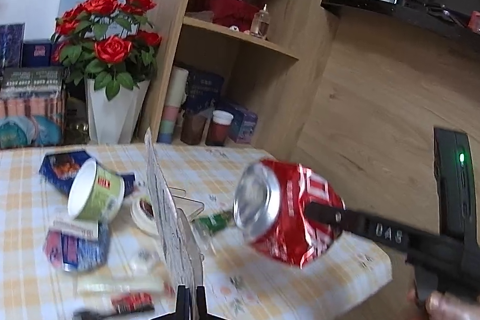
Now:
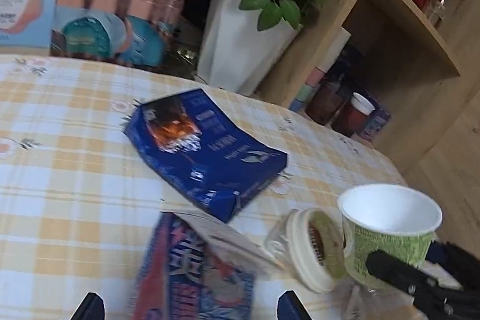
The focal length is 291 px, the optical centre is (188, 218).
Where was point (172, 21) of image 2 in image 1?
[59, 110]
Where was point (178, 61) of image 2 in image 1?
[76, 133]
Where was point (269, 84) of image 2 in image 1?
[141, 128]
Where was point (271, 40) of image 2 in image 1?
[127, 100]
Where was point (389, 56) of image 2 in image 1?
[246, 69]
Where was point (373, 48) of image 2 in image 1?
[234, 68]
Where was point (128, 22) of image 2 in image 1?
[33, 119]
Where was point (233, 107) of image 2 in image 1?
[110, 155]
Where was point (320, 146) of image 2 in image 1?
[182, 160]
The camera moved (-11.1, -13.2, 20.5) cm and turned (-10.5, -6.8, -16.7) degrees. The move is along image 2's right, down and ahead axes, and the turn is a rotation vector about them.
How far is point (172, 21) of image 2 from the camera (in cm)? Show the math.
Match in image 1: (59, 110)
Lens distortion: too large to triangulate
Depth ≈ 37.1 cm
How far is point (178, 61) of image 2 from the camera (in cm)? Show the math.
Match in image 1: (76, 133)
Lens distortion: too large to triangulate
Depth ≈ 53.9 cm
